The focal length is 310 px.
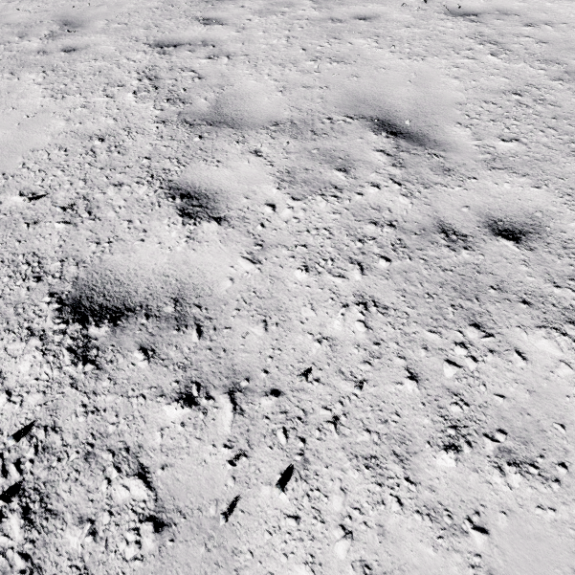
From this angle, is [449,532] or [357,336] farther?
[357,336]

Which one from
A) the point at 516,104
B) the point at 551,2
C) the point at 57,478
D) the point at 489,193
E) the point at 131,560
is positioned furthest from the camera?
the point at 551,2

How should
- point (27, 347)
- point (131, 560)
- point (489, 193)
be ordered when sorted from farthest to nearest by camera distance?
1. point (489, 193)
2. point (27, 347)
3. point (131, 560)

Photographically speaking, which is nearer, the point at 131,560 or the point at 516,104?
the point at 131,560

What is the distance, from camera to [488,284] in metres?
1.88

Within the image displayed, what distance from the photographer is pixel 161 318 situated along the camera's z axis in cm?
185

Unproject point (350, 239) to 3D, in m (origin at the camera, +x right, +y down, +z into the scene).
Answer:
(0.44, -0.33, 2.13)

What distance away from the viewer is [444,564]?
119 cm

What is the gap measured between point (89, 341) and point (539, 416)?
7.93 ft

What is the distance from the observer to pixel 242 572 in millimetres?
1203

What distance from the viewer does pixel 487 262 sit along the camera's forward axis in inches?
77.6

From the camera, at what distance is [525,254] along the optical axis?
1992mm

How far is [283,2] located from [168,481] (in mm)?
6629

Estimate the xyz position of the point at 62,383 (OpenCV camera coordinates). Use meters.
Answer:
(-1.21, 0.52, 1.65)

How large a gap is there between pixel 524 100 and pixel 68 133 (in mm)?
4507

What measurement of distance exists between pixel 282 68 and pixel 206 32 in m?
1.77

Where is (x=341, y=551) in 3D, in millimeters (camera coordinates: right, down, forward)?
(220, 1082, 1225)

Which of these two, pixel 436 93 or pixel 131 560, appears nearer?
pixel 131 560

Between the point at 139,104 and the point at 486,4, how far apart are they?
16.8ft

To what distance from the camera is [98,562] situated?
1240 millimetres

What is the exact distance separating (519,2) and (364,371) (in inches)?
243

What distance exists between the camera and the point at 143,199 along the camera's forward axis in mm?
2475

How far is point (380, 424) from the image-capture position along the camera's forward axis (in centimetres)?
147
